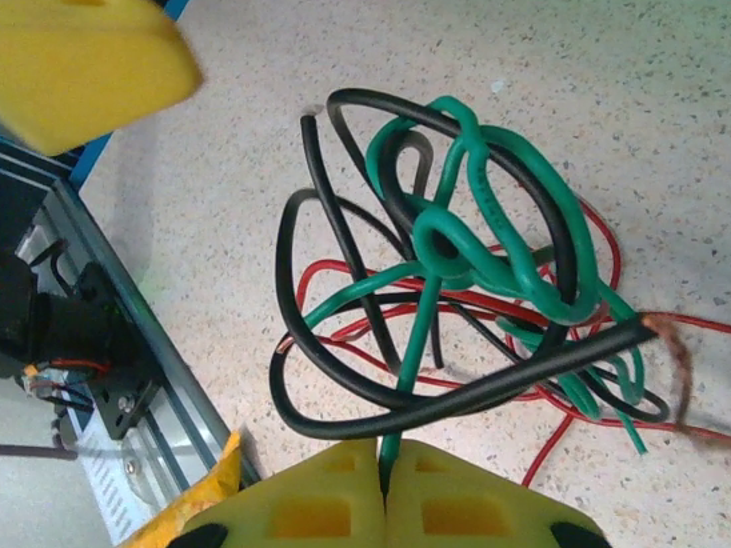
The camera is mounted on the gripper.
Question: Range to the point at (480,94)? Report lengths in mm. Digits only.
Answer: 311

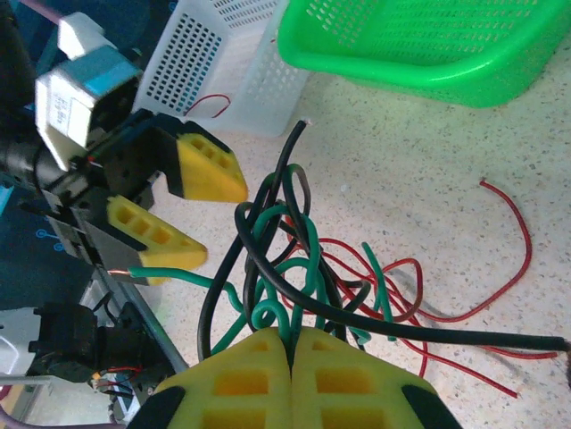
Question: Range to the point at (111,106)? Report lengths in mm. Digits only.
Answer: 192

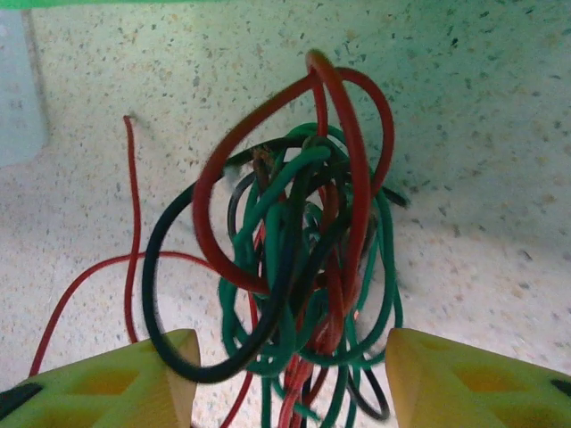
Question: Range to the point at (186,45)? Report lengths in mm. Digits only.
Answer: 167

